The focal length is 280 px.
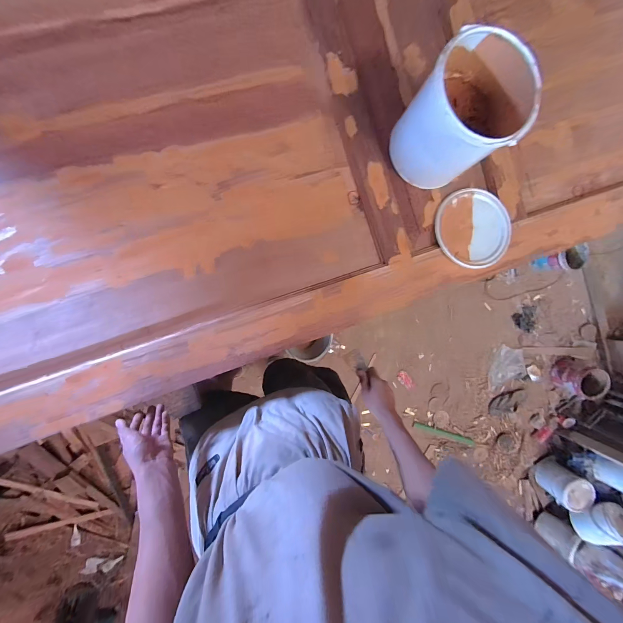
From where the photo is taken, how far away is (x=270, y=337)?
59.0 centimetres

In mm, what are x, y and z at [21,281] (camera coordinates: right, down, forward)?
(-548, -57, 534)

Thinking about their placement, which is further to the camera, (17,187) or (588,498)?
(588,498)

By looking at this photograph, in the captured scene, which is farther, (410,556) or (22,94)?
(22,94)

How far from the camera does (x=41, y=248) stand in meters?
0.54

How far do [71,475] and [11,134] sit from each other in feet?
4.41

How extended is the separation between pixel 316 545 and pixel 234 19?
2.913 ft

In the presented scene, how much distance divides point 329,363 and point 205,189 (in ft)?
3.61

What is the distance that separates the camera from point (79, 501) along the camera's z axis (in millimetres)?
1266

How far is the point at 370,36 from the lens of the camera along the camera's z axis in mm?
618

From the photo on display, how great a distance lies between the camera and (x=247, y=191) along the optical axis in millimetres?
575

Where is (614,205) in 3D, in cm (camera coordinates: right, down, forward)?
(73.5, -25.8, 68.5)

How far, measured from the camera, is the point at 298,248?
601 millimetres

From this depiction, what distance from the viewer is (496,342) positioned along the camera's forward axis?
66.74 inches

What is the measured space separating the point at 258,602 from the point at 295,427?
0.28m

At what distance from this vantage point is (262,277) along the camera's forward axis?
1.945 feet

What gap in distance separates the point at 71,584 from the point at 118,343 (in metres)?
1.61

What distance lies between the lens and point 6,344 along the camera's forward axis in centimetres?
52.8

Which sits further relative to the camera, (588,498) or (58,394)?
(588,498)

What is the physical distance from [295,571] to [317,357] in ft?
3.66

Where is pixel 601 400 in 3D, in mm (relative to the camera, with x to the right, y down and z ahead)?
(1740, 535, 1695)

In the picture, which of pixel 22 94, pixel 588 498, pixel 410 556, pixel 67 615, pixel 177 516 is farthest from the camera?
pixel 588 498

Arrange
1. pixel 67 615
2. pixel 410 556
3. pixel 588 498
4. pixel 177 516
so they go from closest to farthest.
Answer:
1. pixel 410 556
2. pixel 177 516
3. pixel 67 615
4. pixel 588 498
